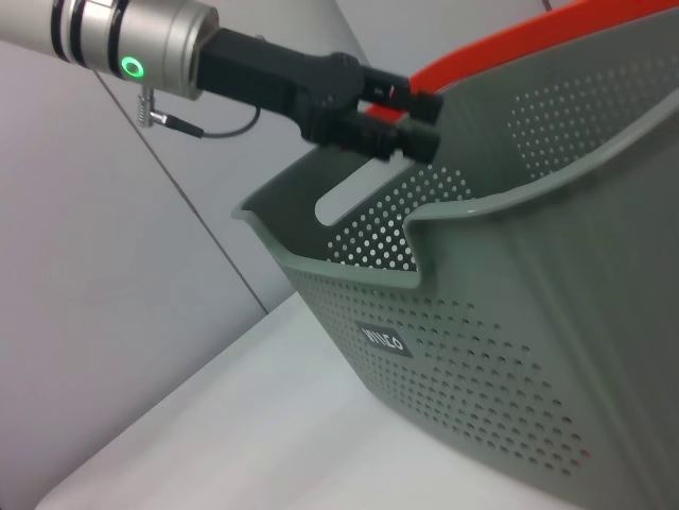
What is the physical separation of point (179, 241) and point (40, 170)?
184 mm

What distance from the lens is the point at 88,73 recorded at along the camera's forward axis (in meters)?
0.784

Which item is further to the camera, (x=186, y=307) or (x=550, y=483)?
(x=186, y=307)

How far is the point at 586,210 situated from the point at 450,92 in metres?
0.369

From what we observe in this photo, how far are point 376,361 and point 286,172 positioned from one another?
18.5 centimetres

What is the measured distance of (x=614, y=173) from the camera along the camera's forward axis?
0.210m

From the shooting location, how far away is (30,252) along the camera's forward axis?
77.0 centimetres

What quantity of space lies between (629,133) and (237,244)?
72.4cm

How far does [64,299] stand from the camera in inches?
31.08

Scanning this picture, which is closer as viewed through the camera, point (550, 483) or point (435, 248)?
point (435, 248)

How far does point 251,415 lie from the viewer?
644 mm

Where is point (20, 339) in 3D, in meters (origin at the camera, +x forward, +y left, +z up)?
(0.768, 0.385, -0.096)

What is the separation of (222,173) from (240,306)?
7.28 inches

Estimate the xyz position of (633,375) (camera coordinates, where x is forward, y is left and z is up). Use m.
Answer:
(0.247, -0.110, -0.045)

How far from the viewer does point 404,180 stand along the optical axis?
0.578 m

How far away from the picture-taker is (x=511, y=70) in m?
0.521

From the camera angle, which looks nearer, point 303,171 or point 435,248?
point 435,248

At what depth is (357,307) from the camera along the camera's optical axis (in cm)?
38.6

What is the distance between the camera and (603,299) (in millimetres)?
233

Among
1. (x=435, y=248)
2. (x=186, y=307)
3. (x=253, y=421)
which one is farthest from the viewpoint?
(x=186, y=307)

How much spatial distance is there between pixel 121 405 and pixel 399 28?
1.929ft

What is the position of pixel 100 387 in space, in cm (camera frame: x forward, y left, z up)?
(81.6, 30.9, -16.3)

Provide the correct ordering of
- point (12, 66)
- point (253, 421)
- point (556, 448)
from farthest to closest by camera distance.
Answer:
1. point (12, 66)
2. point (253, 421)
3. point (556, 448)
